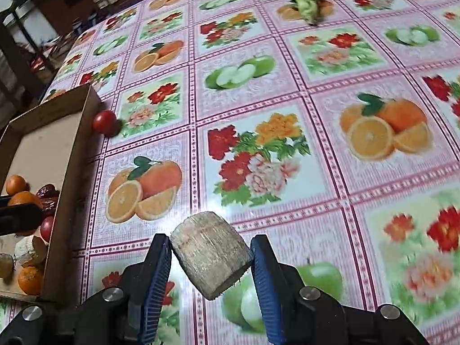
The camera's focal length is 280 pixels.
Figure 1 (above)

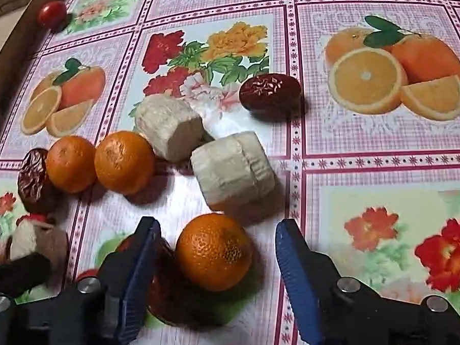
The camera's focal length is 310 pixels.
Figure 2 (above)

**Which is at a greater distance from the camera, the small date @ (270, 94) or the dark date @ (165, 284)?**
Probably the small date.

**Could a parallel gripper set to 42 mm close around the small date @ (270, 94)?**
yes

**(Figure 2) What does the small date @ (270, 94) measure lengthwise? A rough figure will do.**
It comes to about 33 mm.

